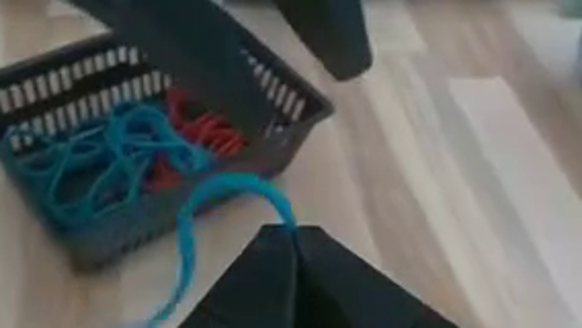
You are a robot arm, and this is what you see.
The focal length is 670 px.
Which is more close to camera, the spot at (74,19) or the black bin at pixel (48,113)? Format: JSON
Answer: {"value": "black bin at pixel (48,113)"}
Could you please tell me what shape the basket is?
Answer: Rectangular, with an open top
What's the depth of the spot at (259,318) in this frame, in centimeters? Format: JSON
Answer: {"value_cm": 7.3}
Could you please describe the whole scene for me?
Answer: A dark slotted basket holding blue and red cords or bands sits on a wooden surface with light and brown strips. Two dark gripper fingers reach into the view, and a blue strand curves up beside the lower one. The picture is somewhat blurry.
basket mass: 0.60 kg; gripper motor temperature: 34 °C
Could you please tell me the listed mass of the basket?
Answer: 0.60 kg
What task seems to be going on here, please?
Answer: Handling or sorting coloured cords
